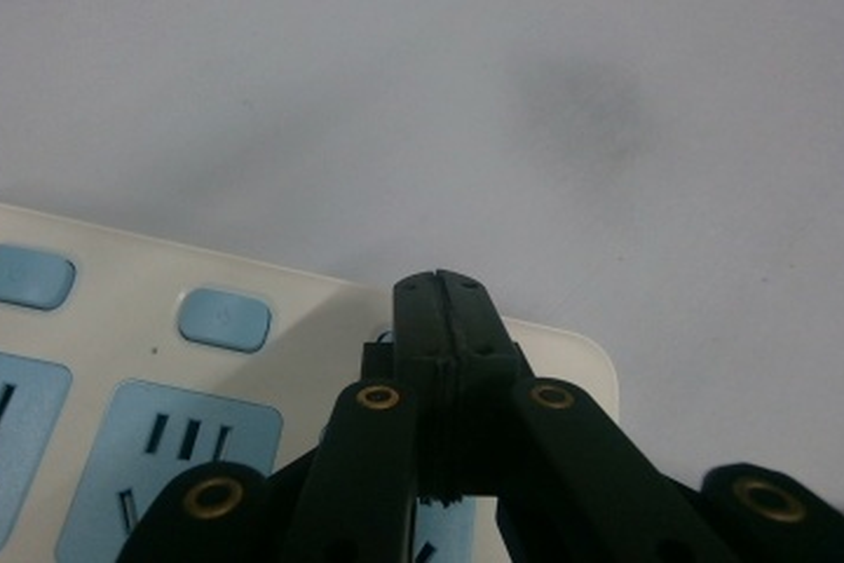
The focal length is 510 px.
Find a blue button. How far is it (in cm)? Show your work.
Position in the image: (22, 275)
Edges: (17, 304), (28, 249)
Size in pixels = sqrt((28 - 17)**2 + (304 - 249)**2) = 56 px
Physical size ~ 1.2 cm
Depth = focal length * physical size / size in pixels = 510 * 1.2 / 56 = 10.9 cm
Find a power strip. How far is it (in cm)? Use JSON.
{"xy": [181, 348], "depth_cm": 10.6}
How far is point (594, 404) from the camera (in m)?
0.071
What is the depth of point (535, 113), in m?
0.183
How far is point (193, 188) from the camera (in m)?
0.151
